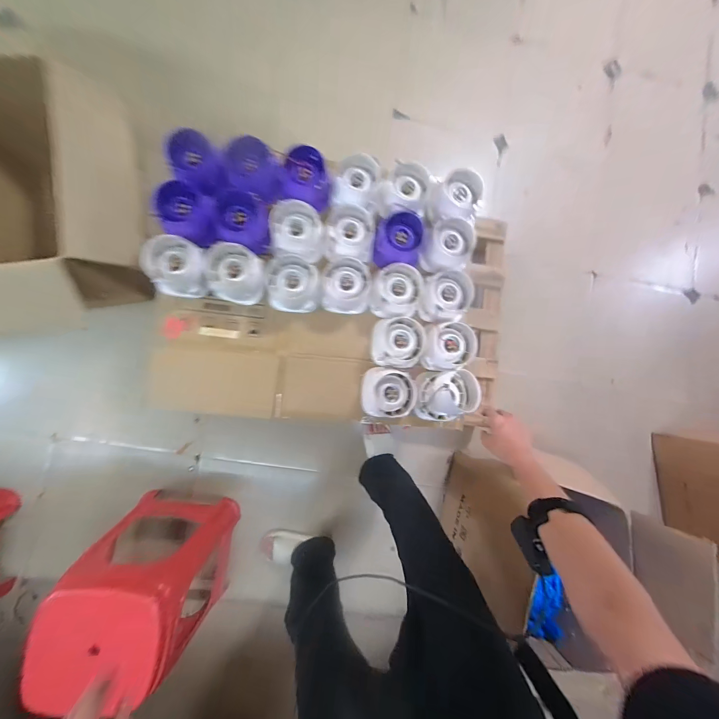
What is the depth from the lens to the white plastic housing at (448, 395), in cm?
83.8
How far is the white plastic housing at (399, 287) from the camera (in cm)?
83.9
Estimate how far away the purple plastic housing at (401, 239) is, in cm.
84.7
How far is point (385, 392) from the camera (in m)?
0.80
